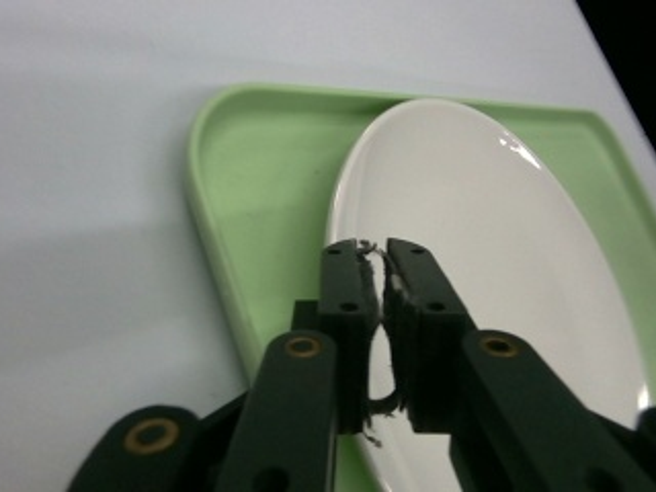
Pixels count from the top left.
Where in the image do you see a plate, and how far from the camera (in cm)?

(x=495, y=267), 21.3cm

